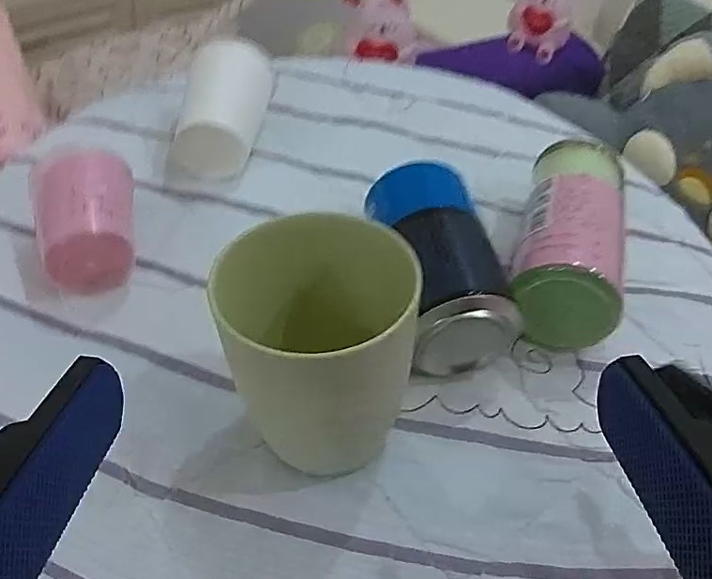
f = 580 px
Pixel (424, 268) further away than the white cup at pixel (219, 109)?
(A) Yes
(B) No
B
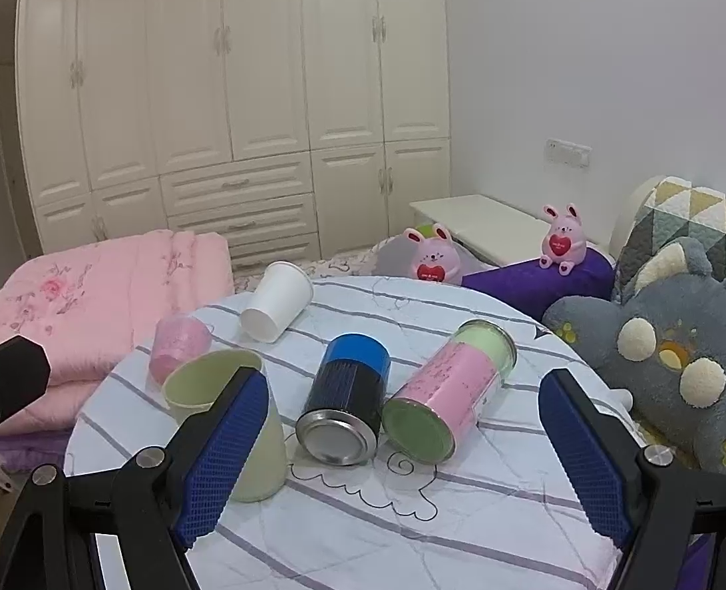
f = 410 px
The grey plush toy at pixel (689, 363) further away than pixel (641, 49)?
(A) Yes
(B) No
B
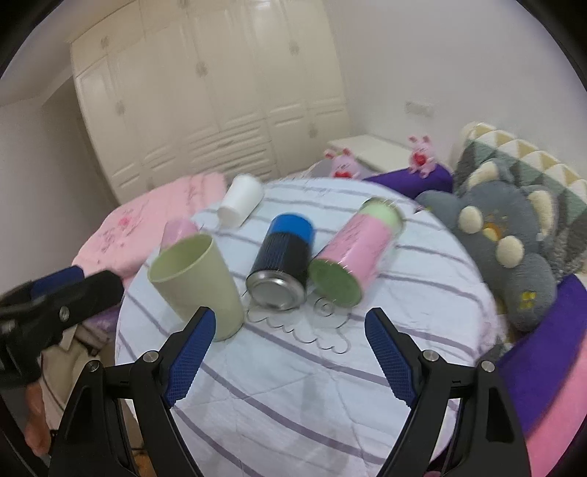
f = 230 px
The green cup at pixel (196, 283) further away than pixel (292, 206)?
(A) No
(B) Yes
A
